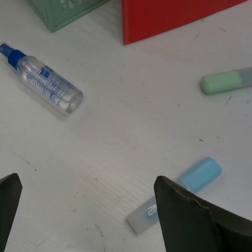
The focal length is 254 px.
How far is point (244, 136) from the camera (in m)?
0.31
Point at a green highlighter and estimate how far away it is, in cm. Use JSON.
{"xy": [245, 78], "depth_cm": 31.2}
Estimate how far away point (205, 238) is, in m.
0.08
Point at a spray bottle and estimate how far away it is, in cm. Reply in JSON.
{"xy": [43, 78], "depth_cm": 30.3}
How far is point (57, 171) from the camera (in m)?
0.30
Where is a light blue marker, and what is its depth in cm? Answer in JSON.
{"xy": [201, 174], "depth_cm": 27.7}
